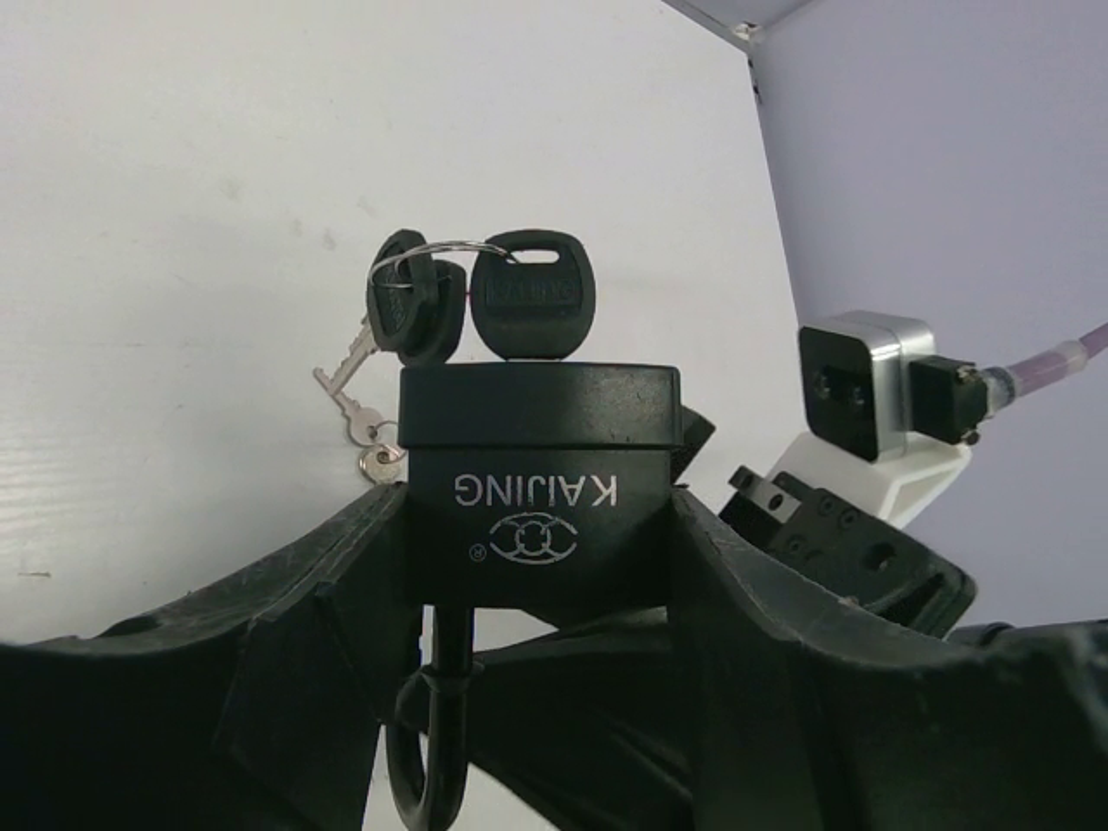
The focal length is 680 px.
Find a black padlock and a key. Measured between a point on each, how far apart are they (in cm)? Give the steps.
Black padlock: at (537, 459), depth ≈ 12.6 cm
Key: at (532, 310), depth ≈ 13.5 cm
Offset in the image plane ≈ 2.9 cm
Depth offset = 13.5 − 12.6 = 0.9 cm
Straight-line distance = √(offset in the image plane² + depth offset²) = √(2.9² + 0.9²) = 3.0 cm
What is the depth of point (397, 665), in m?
0.127
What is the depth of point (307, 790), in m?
0.084
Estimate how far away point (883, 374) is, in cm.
19.7
